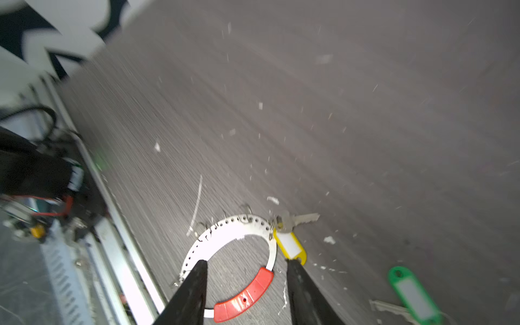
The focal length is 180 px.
Prompt: How would the gripper need to translate, in its own coordinates, for its tips to touch the green tag at (x=416, y=299)? Give it in mm. Reply in plain English.
Response: Estimate: 162 millimeters to the right, 98 millimeters down and 37 millimeters forward.

Prompt: Which direction, left or right, aligns the end effector with the yellow tag at (x=293, y=251)? Tell me briefly.
Response: Right, I think.

